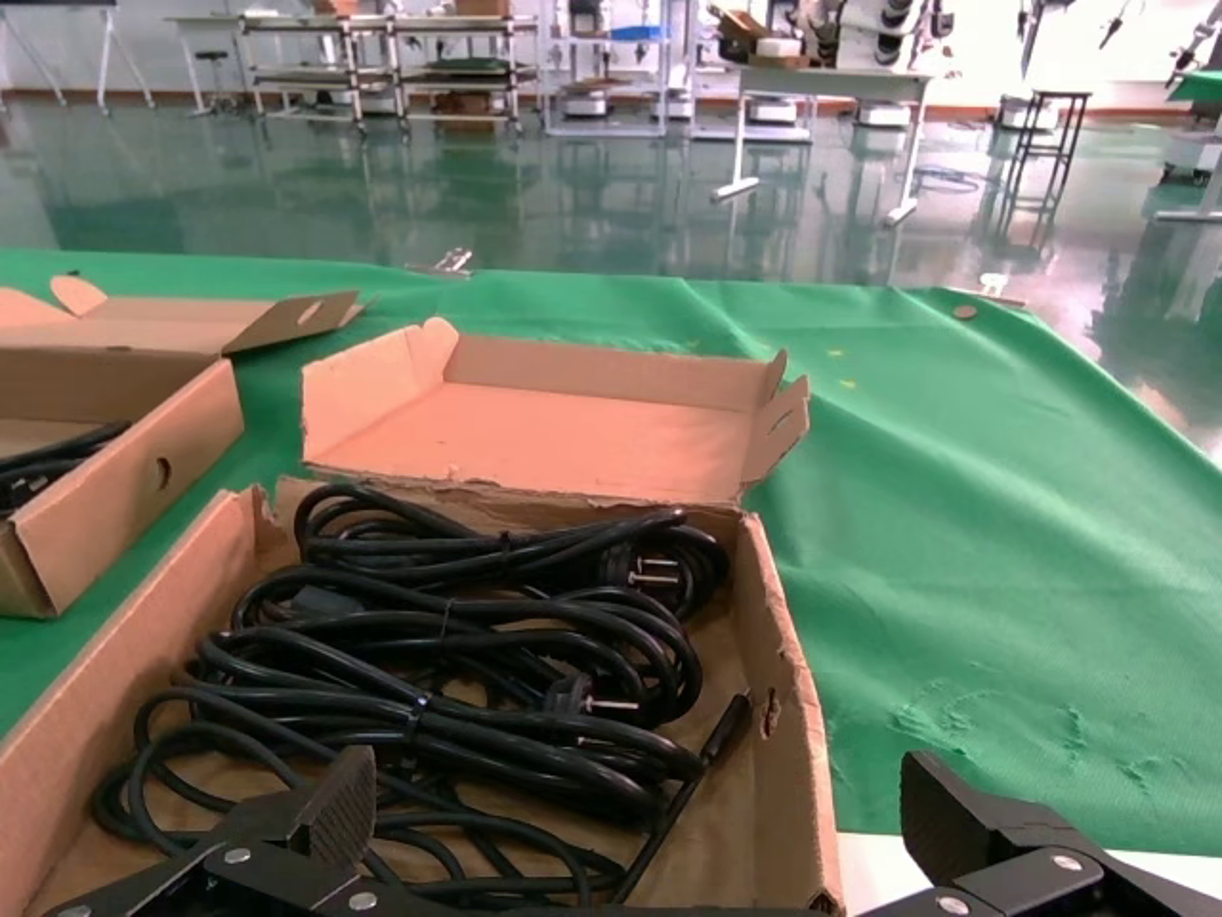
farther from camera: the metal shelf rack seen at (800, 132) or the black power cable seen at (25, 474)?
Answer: It would be the metal shelf rack.
